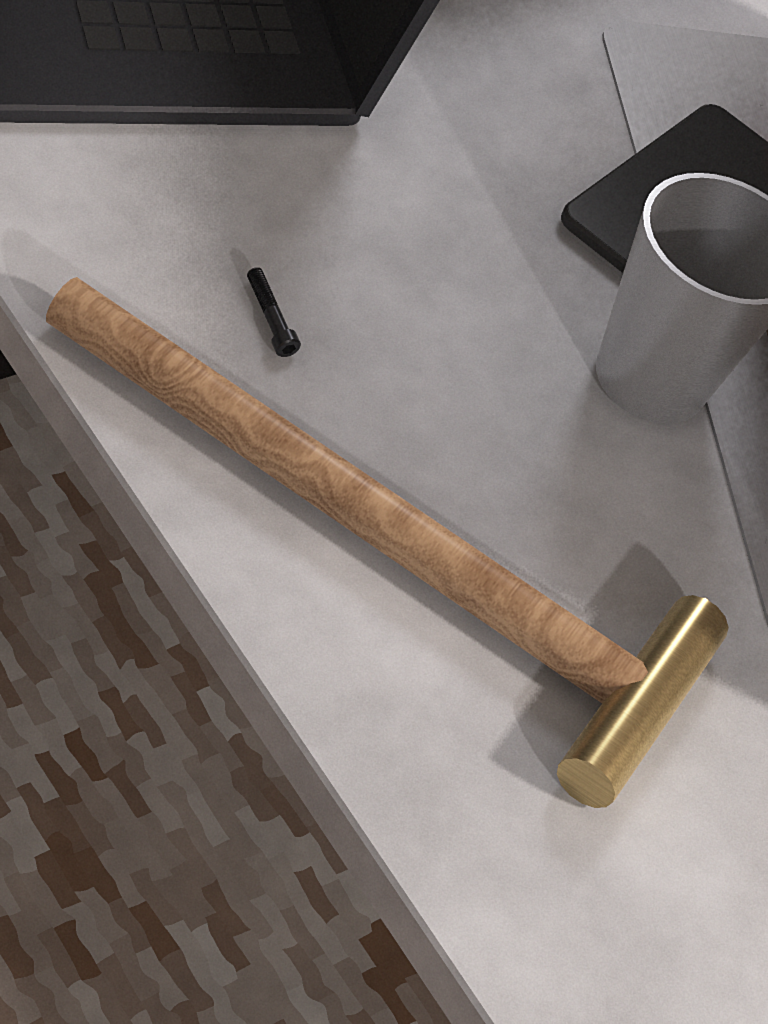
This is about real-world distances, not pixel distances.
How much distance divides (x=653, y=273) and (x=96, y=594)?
940 mm

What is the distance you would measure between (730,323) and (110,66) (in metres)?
0.338

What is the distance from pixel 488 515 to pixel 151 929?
772mm

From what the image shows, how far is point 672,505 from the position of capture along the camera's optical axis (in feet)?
3.355

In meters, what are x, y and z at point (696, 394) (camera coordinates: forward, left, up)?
(1.031, -0.147, 0.055)

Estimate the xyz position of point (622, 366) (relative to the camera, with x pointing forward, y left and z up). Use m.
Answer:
(1.031, -0.112, 0.068)

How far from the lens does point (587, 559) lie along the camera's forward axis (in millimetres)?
989

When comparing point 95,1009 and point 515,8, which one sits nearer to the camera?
point 515,8

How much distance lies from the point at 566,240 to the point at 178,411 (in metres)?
0.253

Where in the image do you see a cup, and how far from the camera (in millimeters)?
(677, 317), 984 millimeters

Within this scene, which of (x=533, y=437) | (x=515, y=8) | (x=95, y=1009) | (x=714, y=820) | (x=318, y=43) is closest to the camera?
(x=714, y=820)

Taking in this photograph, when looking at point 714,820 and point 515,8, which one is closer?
point 714,820

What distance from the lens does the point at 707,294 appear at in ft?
3.166

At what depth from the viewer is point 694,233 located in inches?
40.75

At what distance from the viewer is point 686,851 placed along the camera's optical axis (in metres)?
0.908

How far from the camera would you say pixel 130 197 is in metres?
1.052

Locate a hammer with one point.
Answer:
(425, 549)

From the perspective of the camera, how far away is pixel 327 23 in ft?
3.765

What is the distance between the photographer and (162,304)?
1.015 m
